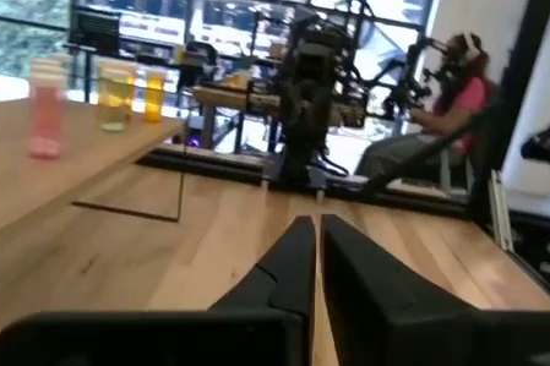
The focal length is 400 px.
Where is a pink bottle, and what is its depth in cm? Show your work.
Position in the image: (45, 80)
Opposite edges: (47, 71), (47, 158)
Apparent size = 158 - 71 = 87 px
True size: about 6.5 cm
Distance from the camera = focal length * true size / apparent size = 400 * 6.5 / 87 = 29.9 cm
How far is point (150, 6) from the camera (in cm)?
403.9
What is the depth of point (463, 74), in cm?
225.9
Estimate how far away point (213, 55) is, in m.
3.864
